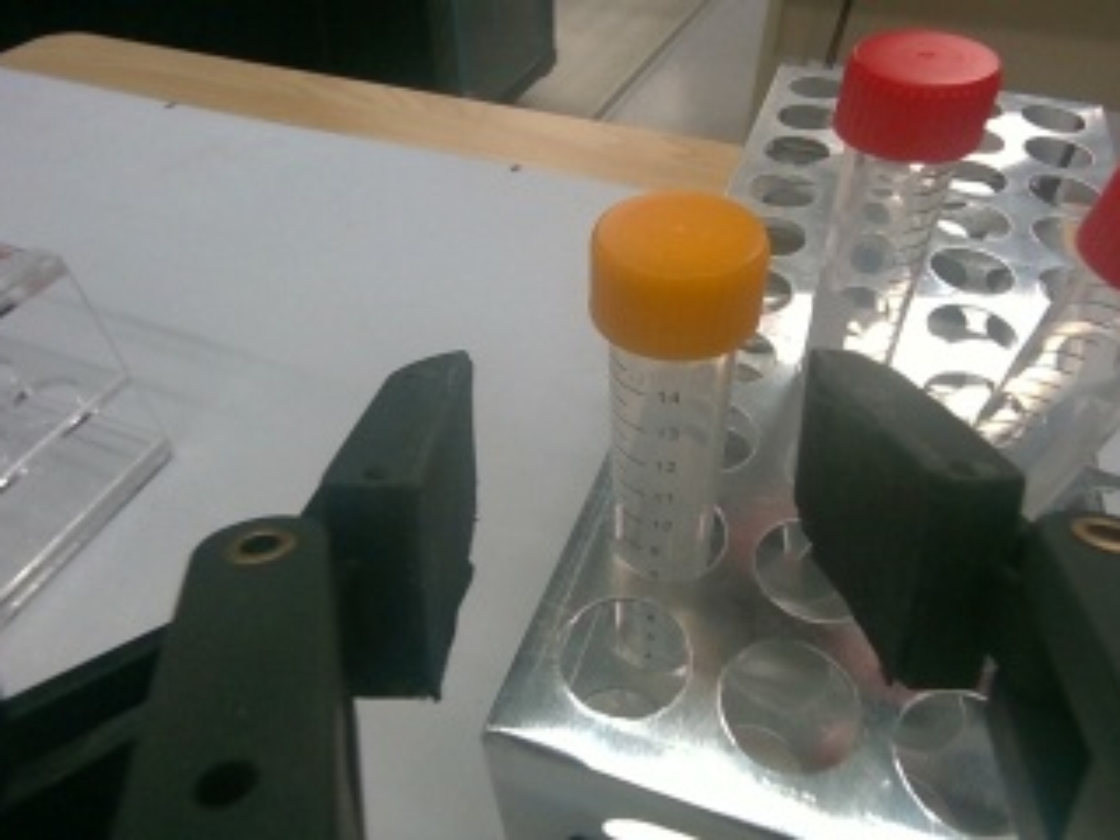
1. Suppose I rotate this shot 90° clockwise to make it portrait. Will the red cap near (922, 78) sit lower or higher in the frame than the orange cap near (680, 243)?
Lower
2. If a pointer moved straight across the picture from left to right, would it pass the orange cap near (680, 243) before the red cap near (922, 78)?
Yes
